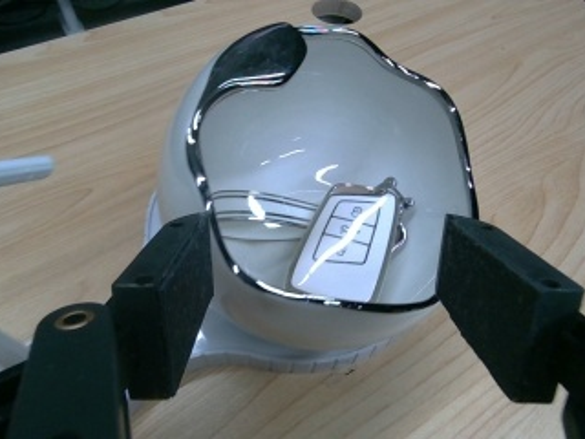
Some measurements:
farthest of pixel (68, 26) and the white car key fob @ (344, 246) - pixel (68, 26)
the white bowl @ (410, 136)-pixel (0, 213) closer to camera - the white bowl @ (410, 136)
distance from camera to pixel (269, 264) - 18.2 cm
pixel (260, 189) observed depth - 19.7 cm
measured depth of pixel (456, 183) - 17.9 cm
